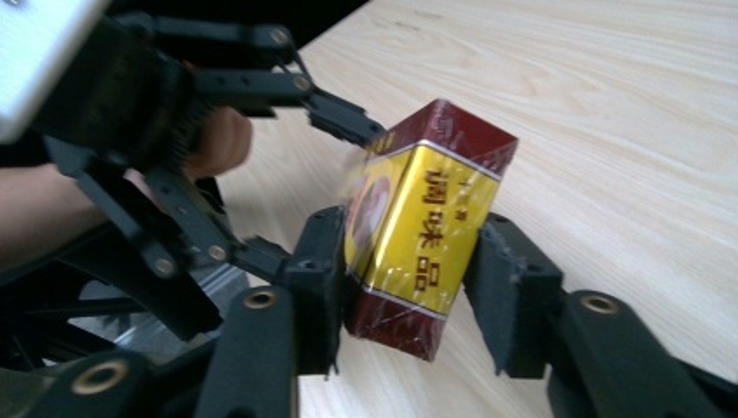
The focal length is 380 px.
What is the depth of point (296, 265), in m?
0.075
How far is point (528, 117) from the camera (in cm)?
24.9
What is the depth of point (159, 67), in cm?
15.5
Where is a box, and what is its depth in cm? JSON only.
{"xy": [439, 161], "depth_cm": 8.6}
